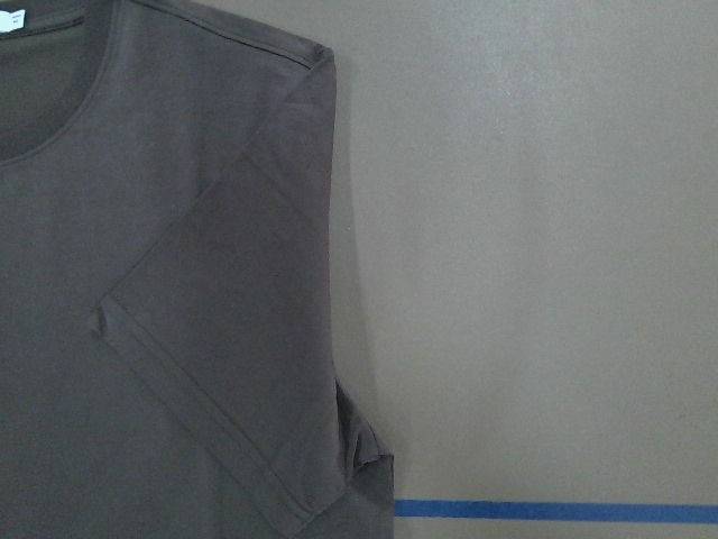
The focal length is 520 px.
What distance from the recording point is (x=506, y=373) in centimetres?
28.7

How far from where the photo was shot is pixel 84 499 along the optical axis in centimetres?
31.0

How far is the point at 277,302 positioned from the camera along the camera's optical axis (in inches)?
11.60

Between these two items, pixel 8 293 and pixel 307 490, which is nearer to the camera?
pixel 307 490

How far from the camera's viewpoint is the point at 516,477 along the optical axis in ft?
0.938

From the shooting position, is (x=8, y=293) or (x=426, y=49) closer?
(x=426, y=49)

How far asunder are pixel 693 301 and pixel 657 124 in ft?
0.318

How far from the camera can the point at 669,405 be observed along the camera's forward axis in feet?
0.911

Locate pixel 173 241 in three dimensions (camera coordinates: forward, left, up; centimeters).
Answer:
(30.5, 11.0, 1.5)

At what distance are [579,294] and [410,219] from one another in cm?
10.1

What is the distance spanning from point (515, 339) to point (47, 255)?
11.05 inches

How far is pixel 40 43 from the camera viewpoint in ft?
1.030

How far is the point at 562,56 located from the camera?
283 millimetres

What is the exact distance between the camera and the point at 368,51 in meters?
0.295

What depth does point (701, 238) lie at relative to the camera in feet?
0.904

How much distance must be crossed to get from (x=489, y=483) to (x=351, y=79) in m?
0.240

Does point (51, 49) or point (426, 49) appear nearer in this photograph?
point (426, 49)

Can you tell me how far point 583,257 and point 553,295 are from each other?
26 millimetres

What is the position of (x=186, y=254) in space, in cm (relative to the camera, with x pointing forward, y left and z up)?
(30.4, 10.2, 0.8)

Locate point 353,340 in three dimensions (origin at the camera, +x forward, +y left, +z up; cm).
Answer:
(29.6, 0.4, -4.2)

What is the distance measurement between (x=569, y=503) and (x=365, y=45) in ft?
0.914
